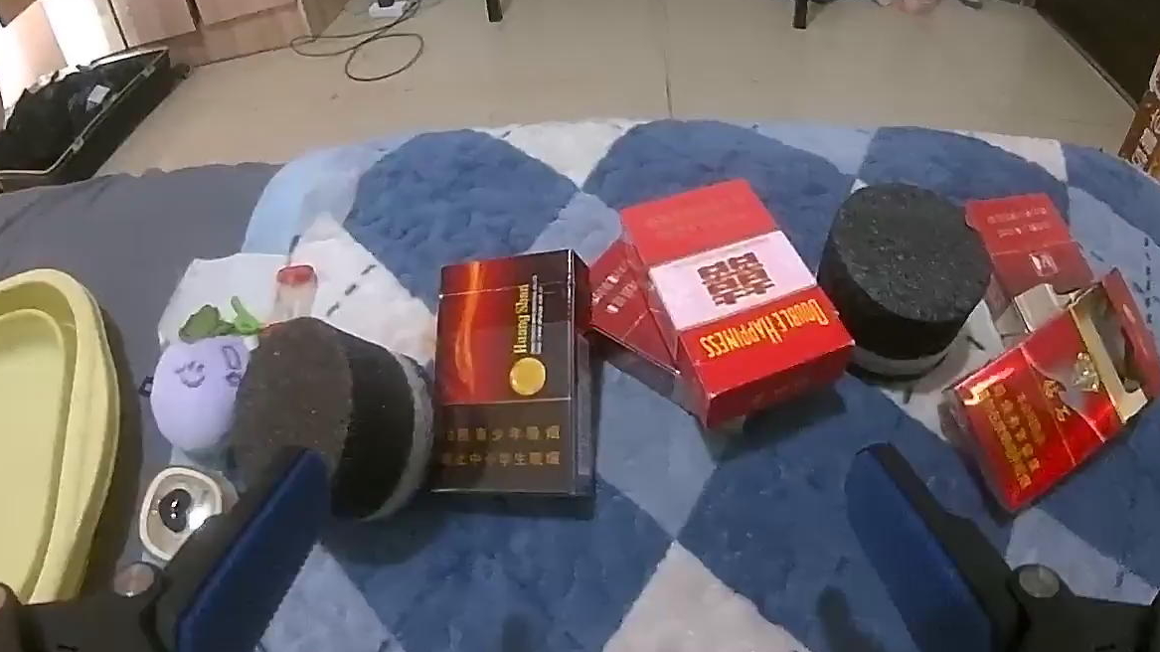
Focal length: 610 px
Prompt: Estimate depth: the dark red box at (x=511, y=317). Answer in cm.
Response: ~23.0 centimetres.

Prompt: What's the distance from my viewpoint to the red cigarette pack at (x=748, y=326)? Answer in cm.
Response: ~20.9 centimetres.

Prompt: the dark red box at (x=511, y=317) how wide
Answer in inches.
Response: ~2.3 inches.

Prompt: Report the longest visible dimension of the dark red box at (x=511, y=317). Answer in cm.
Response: ~9.0 centimetres.

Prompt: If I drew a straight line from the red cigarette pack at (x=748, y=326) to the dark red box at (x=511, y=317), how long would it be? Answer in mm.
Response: ~88 millimetres.

